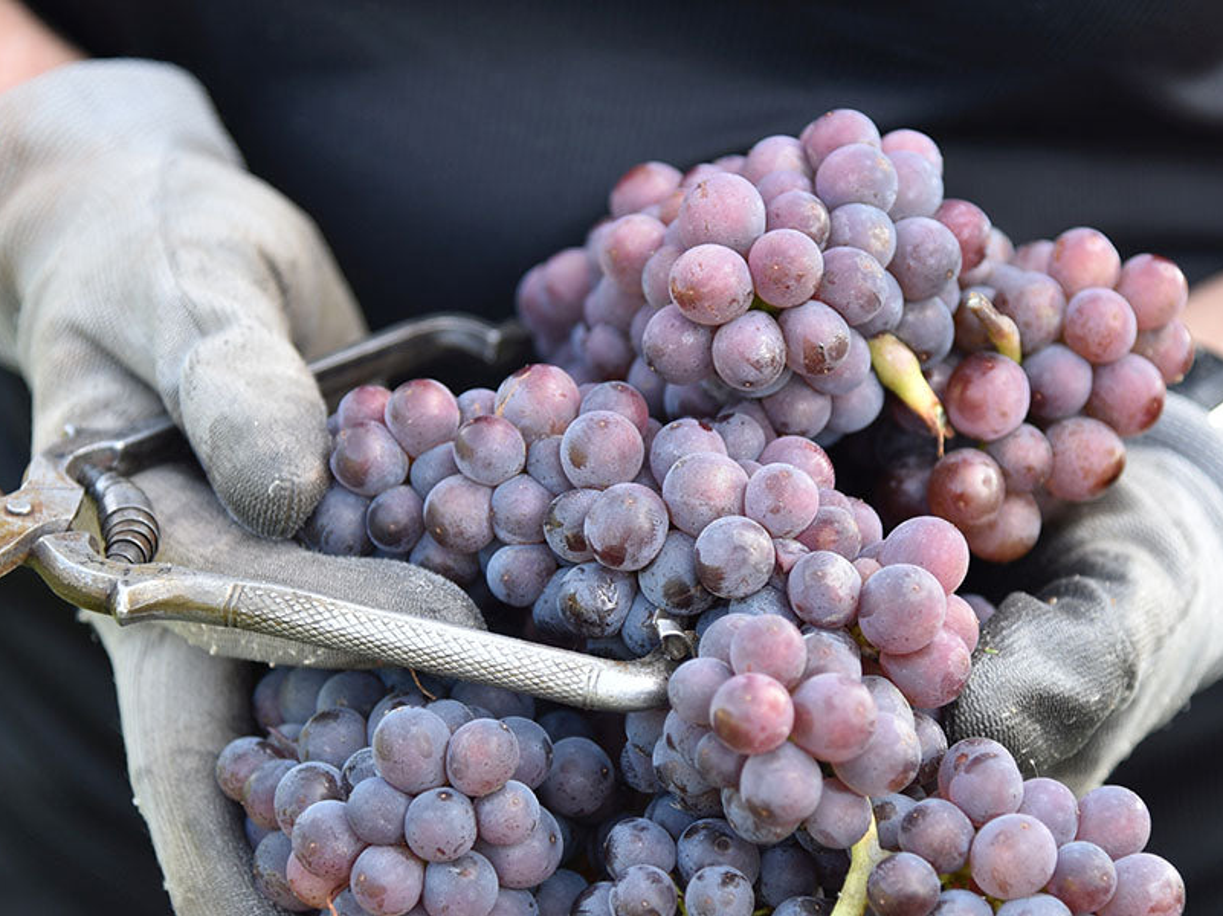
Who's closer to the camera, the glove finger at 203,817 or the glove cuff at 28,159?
The glove finger.
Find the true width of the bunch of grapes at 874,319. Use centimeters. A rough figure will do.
Approx. 7 centimeters.
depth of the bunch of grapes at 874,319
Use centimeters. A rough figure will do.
Approx. 38 centimeters.
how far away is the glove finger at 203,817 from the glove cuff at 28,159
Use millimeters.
Approx. 164 millimeters.
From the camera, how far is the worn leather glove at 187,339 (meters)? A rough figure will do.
Approx. 0.42 meters.
